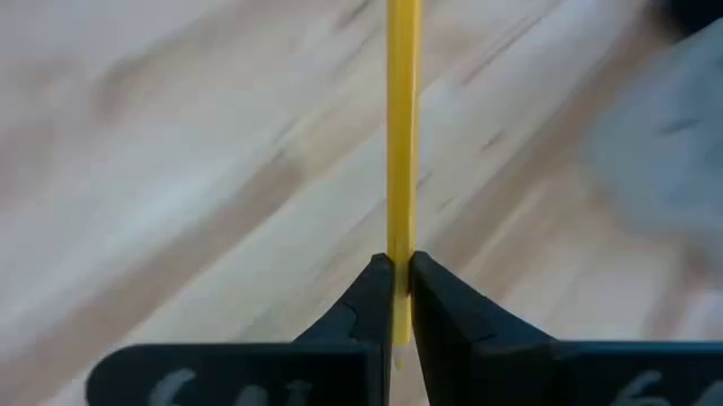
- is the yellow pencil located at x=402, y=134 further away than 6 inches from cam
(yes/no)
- No.
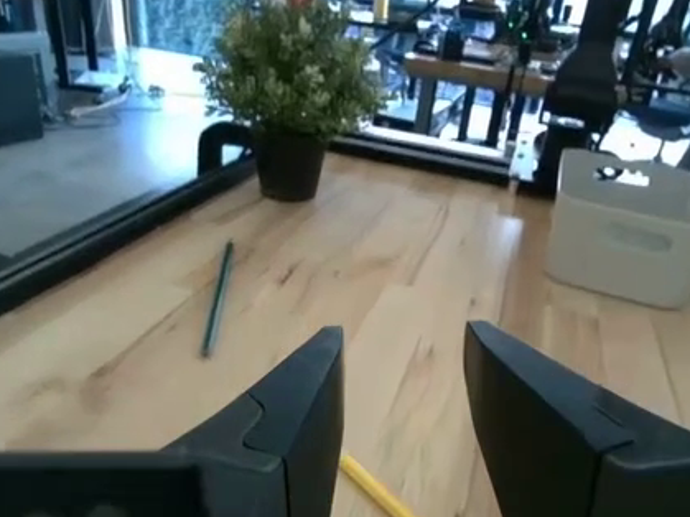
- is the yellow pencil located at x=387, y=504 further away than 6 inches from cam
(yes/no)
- Yes.
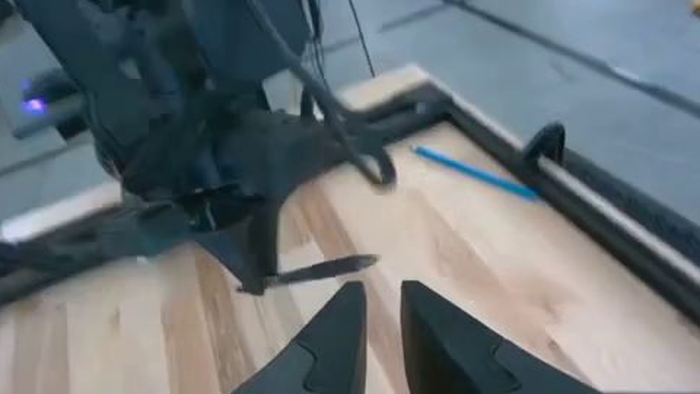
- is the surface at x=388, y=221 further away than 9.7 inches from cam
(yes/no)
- Yes.
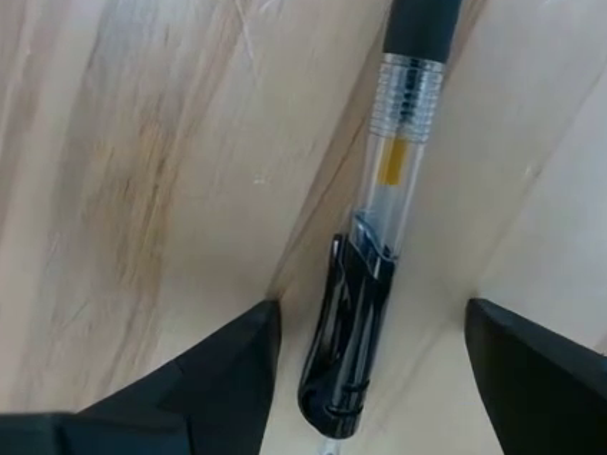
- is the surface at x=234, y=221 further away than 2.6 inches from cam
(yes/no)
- Yes.
